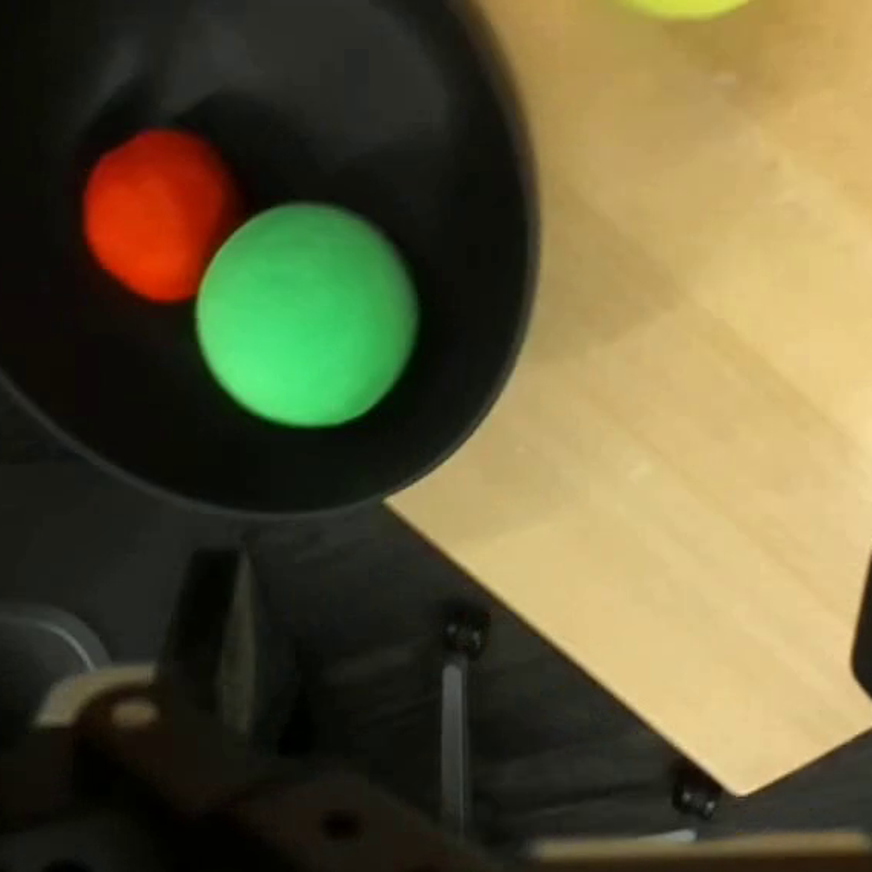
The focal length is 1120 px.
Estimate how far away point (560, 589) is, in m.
0.38
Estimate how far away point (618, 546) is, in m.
0.36
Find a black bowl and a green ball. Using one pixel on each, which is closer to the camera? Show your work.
Black bowl: pixel (349, 97), depth ≈ 30.7 cm
Green ball: pixel (308, 303), depth ≈ 27.9 cm
Compare the depths: 27.9 < 30.7
Closer: green ball
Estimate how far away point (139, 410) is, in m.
0.32
